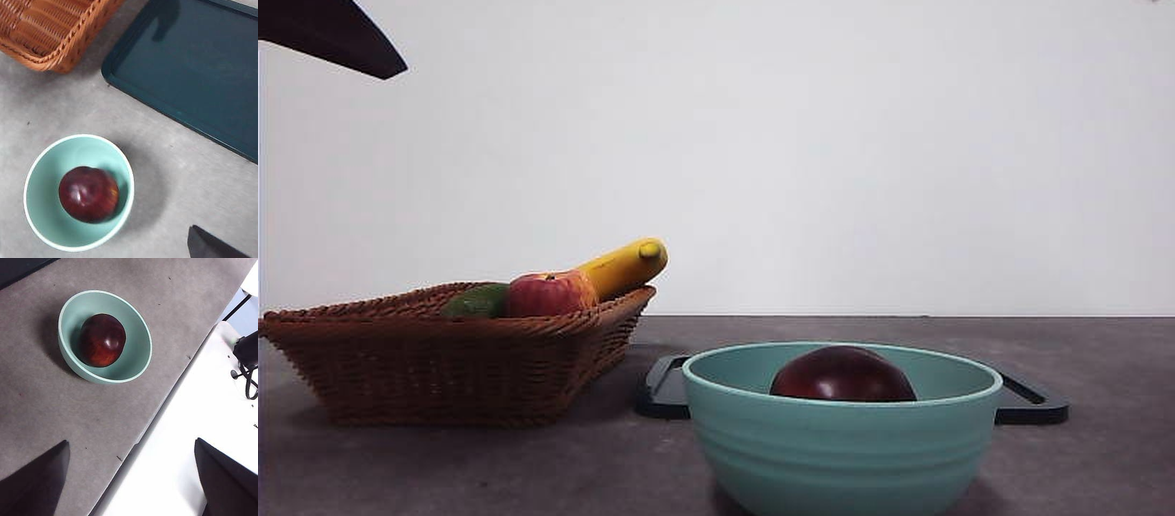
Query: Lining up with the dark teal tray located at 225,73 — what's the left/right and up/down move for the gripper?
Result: 0.150 metres to the right, then 0.037 metres up
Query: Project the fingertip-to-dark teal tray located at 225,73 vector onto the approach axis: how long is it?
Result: approximately 0.261 metres
